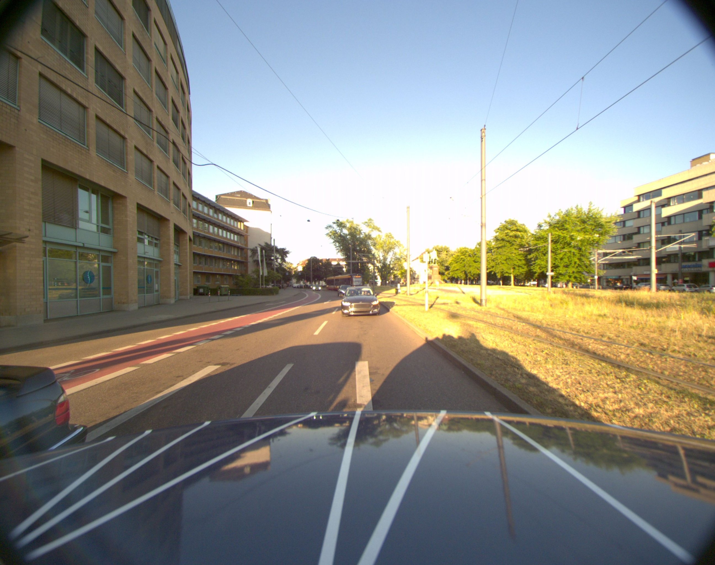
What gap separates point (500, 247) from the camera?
5928 centimetres

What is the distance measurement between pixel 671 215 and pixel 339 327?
260ft

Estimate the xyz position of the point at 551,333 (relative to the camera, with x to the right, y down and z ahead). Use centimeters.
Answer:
(626, 158, 815)

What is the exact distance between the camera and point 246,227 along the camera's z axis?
60.7 metres

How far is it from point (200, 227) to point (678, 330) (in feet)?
196

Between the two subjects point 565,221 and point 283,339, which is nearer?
point 283,339

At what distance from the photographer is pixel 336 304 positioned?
2063 centimetres

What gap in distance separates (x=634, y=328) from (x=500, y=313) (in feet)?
16.9

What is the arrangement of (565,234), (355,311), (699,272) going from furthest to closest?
(699,272) → (565,234) → (355,311)

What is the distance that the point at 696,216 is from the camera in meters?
48.5

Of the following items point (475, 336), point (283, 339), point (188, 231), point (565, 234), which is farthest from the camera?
point (565, 234)

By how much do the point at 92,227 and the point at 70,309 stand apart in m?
5.61

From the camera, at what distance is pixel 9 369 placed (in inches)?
224

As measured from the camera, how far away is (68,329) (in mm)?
9835

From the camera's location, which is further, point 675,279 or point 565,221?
point 675,279

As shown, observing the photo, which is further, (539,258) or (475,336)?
(539,258)

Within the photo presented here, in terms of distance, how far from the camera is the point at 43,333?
9.13 meters

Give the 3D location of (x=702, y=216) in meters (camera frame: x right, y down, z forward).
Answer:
(59.80, -12.04, 43.75)

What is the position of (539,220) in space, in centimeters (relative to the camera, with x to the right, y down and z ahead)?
(3680, -1316, 5107)

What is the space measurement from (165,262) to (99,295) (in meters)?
6.86

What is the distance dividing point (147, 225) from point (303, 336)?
17.7 metres

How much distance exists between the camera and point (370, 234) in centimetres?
6858

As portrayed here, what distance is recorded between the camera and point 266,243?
61.5 m
